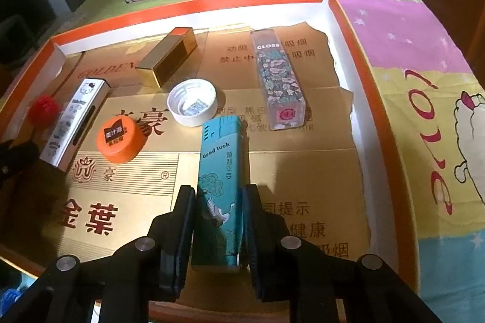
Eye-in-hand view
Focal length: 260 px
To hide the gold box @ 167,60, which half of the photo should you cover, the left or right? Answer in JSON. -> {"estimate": "left"}
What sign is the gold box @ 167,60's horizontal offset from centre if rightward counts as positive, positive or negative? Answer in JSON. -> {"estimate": "negative"}
